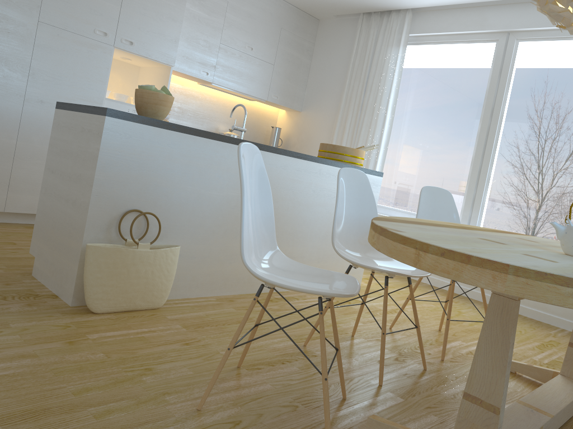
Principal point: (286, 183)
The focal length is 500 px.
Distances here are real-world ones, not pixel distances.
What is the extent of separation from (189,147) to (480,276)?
6.14 feet

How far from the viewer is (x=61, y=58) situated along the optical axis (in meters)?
3.83

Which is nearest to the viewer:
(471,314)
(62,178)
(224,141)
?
(62,178)

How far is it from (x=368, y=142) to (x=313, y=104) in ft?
3.46

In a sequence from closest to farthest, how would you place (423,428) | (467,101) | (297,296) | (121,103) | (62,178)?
(423,428)
(62,178)
(297,296)
(121,103)
(467,101)

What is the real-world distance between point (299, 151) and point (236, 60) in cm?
140

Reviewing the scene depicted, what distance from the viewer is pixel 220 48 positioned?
16.8 ft

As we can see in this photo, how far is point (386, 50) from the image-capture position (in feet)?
17.4

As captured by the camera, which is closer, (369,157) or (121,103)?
(121,103)

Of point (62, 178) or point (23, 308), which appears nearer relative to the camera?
point (23, 308)

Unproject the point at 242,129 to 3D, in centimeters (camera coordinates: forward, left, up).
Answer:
(297, 26, 32)

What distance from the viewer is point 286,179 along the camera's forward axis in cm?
324

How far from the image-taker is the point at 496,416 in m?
1.46

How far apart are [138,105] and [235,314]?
48.4 inches

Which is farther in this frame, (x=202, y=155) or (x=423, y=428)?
(x=202, y=155)

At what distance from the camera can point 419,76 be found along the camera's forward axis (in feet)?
17.0

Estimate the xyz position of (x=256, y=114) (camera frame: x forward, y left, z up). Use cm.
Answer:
(614, 37, 86)

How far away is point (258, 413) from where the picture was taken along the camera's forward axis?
168 cm

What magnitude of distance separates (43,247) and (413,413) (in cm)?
199

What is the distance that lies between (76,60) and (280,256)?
2849 mm

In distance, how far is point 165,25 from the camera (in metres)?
4.41

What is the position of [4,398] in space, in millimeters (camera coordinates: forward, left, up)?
(1474, 838, -642)

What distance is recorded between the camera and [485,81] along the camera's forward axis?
4695 mm
